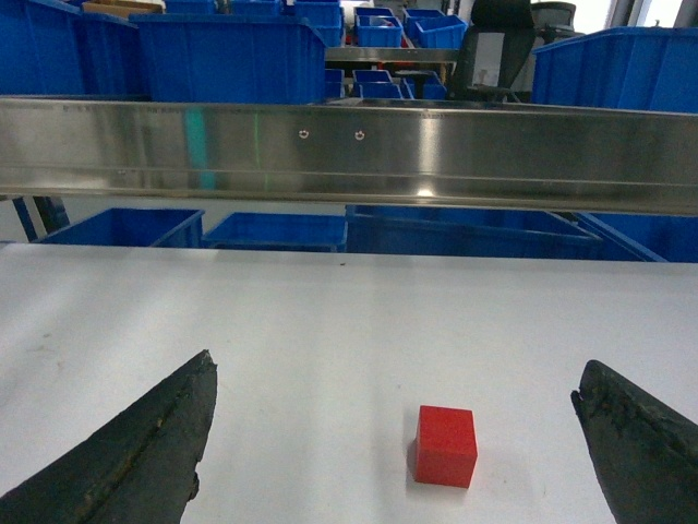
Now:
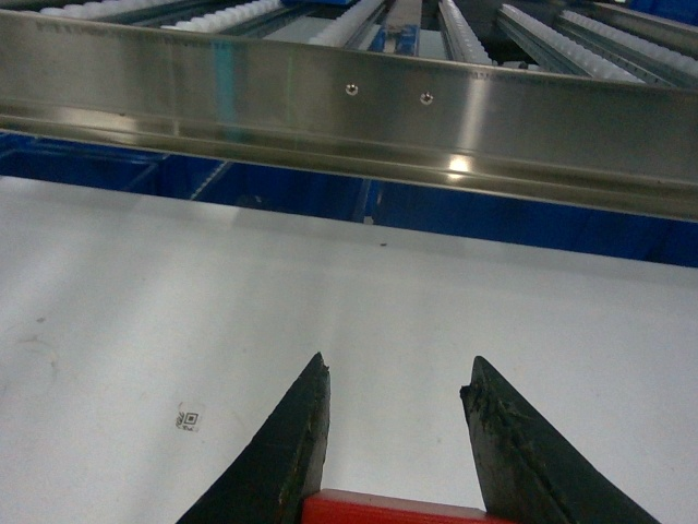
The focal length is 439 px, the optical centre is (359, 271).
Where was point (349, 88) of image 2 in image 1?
[302, 133]
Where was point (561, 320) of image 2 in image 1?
[494, 304]
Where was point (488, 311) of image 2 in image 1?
[432, 302]
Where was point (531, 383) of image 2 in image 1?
[472, 346]
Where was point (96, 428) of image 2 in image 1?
[98, 403]
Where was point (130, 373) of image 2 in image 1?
[127, 364]
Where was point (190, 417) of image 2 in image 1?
hidden
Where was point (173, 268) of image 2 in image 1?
[163, 292]
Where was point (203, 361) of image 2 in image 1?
[191, 352]
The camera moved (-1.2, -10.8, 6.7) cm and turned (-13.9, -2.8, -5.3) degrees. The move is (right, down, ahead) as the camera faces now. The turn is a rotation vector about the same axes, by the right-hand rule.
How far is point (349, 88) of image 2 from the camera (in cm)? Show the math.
Same point in image 1: (302, 133)
Lens distortion: small
With the camera's turn undone = (302, 133) rotated by (13.9, 2.8, 5.3) degrees = (338, 0)
Shift in y = 0 - 88 = -88 px
Pixels from centre = 0 - 271 = -271 px
Depth = (focal length * move down - pixels from centre * move ahead) / shift = (439 * (-10.8) - (-271) * 6.7) / (-88) = (-4741.2 - (-1815.7)) / (-88) = -2925.5 / (-88) = 33.2 cm
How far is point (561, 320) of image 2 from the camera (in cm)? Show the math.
Same point in image 1: (494, 304)
Lens distortion: small
With the camera's turn undone = (494, 304) rotated by (13.9, 2.8, 5.3) degrees = (520, 210)
Shift in y = 210 - 320 = -110 px
Pixels from centre = 210 - 271 = -61 px
Depth = (focal length * move down - pixels from centre * move ahead) / shift = (439 * (-10.8) - (-61) * 6.7) / (-110) = (-4741.2 - (-408.7)) / (-110) = -4332.5 / (-110) = 39.4 cm
